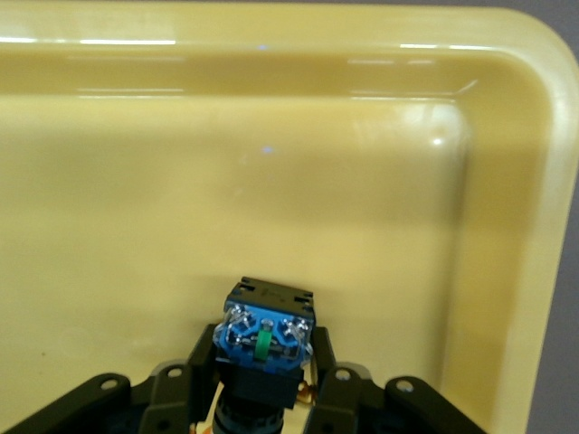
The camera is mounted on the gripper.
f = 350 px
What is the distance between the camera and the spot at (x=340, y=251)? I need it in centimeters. 15.5 centimeters
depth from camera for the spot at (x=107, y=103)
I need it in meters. 0.136 meters
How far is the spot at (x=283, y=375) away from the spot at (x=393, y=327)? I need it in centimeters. 6.5 centimeters
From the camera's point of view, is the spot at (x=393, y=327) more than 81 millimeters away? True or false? true
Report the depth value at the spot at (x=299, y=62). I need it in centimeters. 11.8 centimeters
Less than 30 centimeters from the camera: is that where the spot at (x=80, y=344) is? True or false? true
